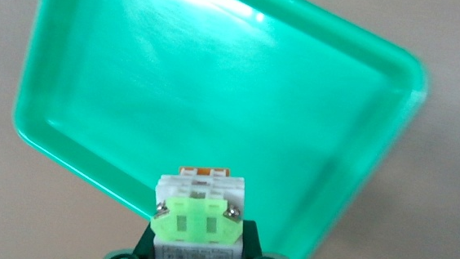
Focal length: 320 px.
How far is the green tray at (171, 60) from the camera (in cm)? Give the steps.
Real span ≈ 34.3 cm
Opposite edges: (37, 17), (365, 178)
Apparent span = sqrt((365 - 37)^2 + (178 - 17)^2) = 365 px
Distance = focal length * real span / apparent span = 320 * 34.3 / 365 = 30.1 cm
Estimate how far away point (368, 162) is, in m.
0.26
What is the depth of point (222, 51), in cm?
28.8
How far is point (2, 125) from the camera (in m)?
0.38
